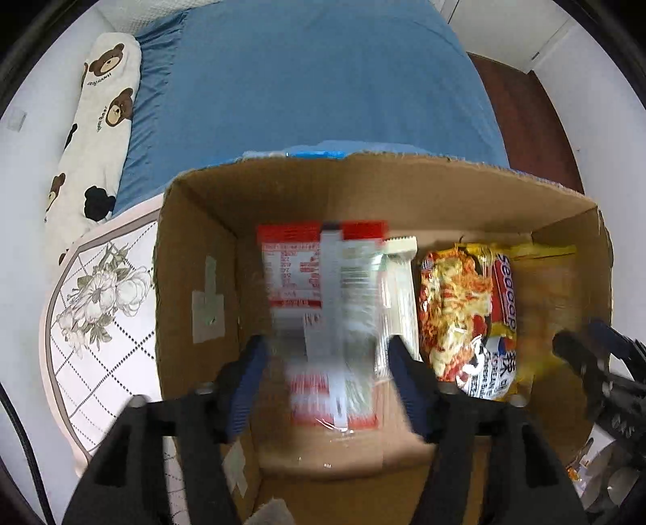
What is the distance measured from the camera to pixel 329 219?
0.17 m

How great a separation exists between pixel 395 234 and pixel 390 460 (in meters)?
0.22

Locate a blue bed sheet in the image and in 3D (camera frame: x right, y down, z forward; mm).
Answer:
(307, 88), at (-48, -490, 518)

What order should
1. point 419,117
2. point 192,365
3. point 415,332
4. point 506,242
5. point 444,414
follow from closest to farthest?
point 444,414 → point 192,365 → point 415,332 → point 506,242 → point 419,117

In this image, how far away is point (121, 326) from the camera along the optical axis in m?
0.18

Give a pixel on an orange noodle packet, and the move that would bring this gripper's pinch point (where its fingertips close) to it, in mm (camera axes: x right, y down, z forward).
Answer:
(464, 315), offset (108, -3, 39)

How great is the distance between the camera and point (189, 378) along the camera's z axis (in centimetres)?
10.8

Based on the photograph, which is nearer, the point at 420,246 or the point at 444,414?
the point at 444,414

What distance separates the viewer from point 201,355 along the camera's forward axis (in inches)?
4.90

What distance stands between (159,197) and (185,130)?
475 millimetres

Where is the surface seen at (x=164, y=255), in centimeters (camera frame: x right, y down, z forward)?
(-7.3, -0.9, 9.5)

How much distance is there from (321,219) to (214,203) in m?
0.07

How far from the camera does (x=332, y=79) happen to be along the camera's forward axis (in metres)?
0.52

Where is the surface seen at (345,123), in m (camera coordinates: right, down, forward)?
(0.050, -0.367, 0.522)

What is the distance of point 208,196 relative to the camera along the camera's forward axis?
0.12m

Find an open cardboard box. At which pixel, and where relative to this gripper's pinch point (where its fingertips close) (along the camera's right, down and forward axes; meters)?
(194,250), offset (-0.071, -0.048, -0.009)

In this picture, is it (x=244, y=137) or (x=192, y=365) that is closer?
(x=192, y=365)

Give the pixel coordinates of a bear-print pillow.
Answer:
(101, 121)

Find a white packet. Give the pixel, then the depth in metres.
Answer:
[397,282], 0.173 metres

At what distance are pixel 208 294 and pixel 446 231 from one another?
0.20m

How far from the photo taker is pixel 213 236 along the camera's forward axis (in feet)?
0.48

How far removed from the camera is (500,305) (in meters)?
0.17
